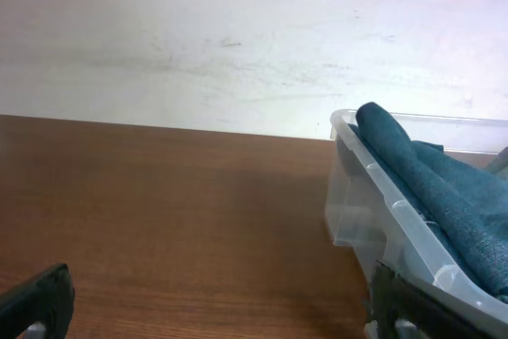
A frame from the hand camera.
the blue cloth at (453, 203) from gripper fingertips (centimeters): 17.8
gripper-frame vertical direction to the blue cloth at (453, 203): down
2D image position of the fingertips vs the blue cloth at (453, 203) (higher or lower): lower
